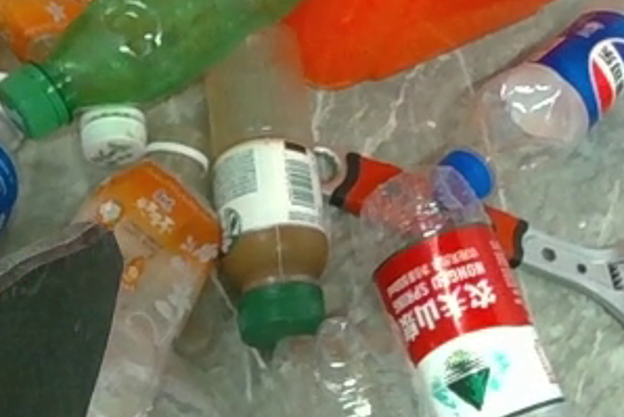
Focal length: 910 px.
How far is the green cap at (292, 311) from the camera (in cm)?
40.3
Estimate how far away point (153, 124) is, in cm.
44.8
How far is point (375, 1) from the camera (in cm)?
47.1
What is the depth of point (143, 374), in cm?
38.4
